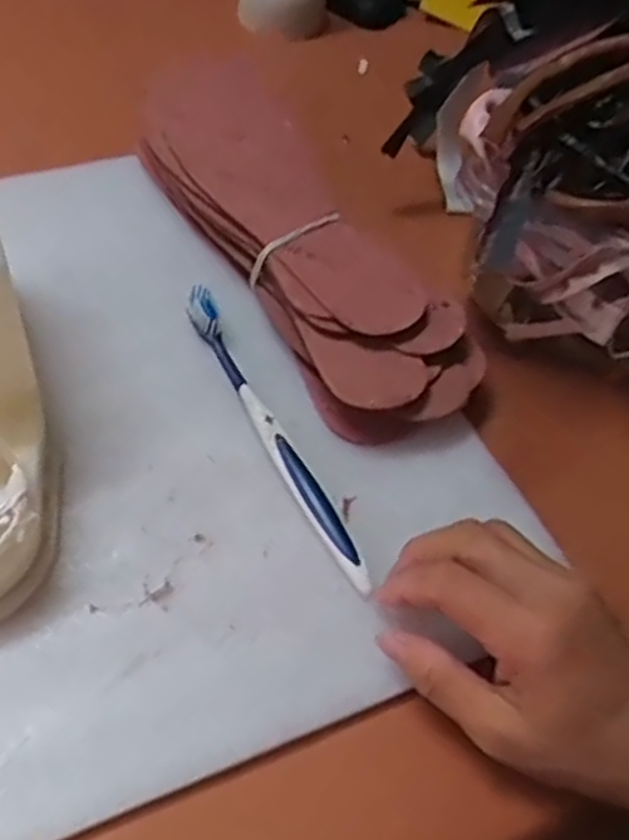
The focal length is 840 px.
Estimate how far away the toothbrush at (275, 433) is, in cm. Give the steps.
Edges: (191, 289), (368, 595)
Real size parallel to the image plane ~ 17.9 cm
Size in the image = sqrt((368 - 191)**2 + (595 - 289)**2) = 354 px
Depth = focal length * real size / size in the image = 840 * 17.9 / 354 = 42.5 cm
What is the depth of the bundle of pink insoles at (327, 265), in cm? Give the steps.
Edges: (188, 65), (439, 420)
Real size parallel to the image plane ~ 26.0 cm
Size in the image = sqrt((439 - 188)**2 + (420 - 65)**2) = 435 px
Depth = focal length * real size / size in the image = 840 * 26.0 / 435 = 50.2 cm
